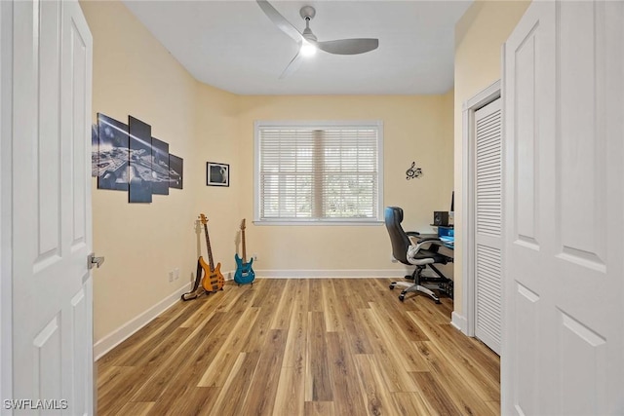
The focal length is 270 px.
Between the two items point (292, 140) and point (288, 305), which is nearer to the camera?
point (288, 305)

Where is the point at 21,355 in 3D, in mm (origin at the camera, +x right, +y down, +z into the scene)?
(-748, 380, 686)

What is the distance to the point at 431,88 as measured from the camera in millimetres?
3723

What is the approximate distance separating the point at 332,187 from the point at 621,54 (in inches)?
135

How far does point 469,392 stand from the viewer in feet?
5.11

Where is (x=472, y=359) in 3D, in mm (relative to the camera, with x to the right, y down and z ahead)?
(1140, 1074, 1890)

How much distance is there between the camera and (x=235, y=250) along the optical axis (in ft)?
13.1

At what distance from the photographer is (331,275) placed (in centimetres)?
401

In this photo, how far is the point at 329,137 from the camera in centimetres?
404

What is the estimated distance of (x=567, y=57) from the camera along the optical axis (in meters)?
0.84

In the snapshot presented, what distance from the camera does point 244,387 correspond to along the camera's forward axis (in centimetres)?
159

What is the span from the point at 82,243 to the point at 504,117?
200cm

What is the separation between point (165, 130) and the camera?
2.82m

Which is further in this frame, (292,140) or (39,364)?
(292,140)

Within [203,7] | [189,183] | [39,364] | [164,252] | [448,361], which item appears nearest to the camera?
[39,364]

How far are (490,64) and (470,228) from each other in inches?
49.4

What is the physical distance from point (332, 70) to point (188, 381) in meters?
3.31

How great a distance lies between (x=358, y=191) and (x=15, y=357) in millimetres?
3739

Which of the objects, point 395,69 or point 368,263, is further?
point 368,263

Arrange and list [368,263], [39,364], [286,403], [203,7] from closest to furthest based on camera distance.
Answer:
[39,364] → [286,403] → [203,7] → [368,263]

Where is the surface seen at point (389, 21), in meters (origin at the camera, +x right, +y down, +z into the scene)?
(0.69, -1.66, 2.37)

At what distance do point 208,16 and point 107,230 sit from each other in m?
1.98

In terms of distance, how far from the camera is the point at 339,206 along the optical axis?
4055 mm
